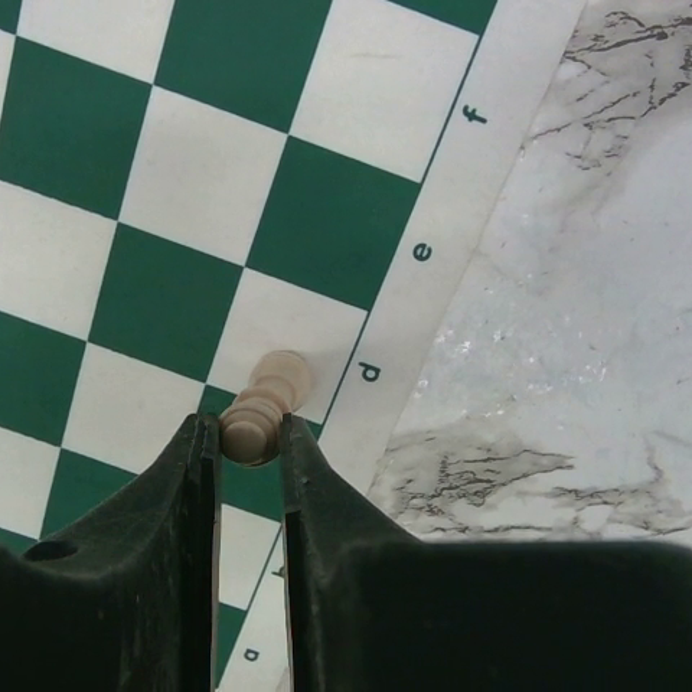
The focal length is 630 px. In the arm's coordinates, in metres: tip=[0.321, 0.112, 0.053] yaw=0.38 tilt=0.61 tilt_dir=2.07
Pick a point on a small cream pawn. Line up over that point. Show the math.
Small cream pawn: at (281, 381)
Spot straight below the gripper: (252, 429)
Error right in the image ~ 0.006 m
Error up in the image ~ 0.005 m
Image right, in the arm's axes = (cos(yaw), sin(yaw)) = (cos(0.38), sin(0.38)) = (0.929, 0.371)
Image up, in the arm's axes = (-sin(yaw), cos(yaw)) = (-0.371, 0.929)
Move = error right * image right + error up * image up = 0.006 * (0.929, 0.371) + 0.005 * (-0.371, 0.929) = (0.004, 0.007) m
New position = tip + move = (0.321, 0.112) + (0.004, 0.007) = (0.325, 0.119) m
Distance to move = sqrt(0.004**2 + 0.007**2) = 0.008 m
Lined up already (within 0.02 m)? 0.008 < 0.02, so yes
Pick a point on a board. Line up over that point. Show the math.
Board: at (26, 205)
Spot straight below the gripper: (252, 429)
Error right in the image ~ -0.066 m
Error up in the image ~ 0.051 m
Image right, in the arm's axes = (cos(yaw), sin(yaw)) = (cos(0.38), sin(0.38)) = (0.929, 0.371)
Image up, in the arm's axes = (-sin(yaw), cos(yaw)) = (-0.371, 0.929)
Move = error right * image right + error up * image up = -0.066 * (0.929, 0.371) + 0.051 * (-0.371, 0.929) = (-0.080, 0.023) m
New position = tip + move = (0.321, 0.112) + (-0.080, 0.023) = (0.241, 0.135) m
Distance to move = sqrt((-0.080)**2 + 0.023**2) = 0.083 m
Lined up already (within 0.02 m)? 0.083 >= 0.02, so no
